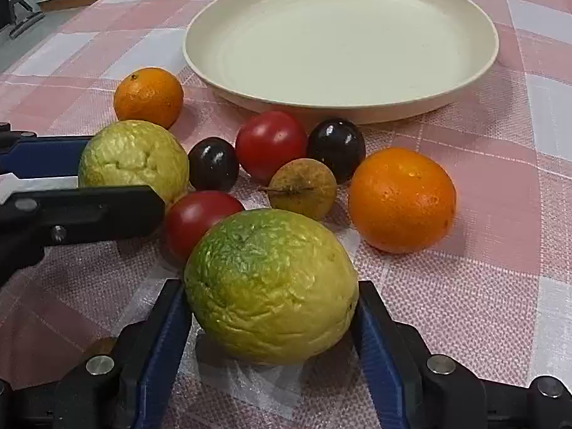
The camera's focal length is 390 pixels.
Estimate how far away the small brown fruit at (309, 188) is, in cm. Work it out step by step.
Real span ≈ 2.4 cm
Endpoints: (272, 177), (336, 196)
Apparent span = √((336 − 272)² + (196 − 177)²) = 67 px
Distance = focal length × real span ÷ apparent span = 390 × 2.4 ÷ 67 = 14.0 cm
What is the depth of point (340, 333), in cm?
9.8
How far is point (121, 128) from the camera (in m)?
0.139
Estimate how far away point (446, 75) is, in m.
0.196
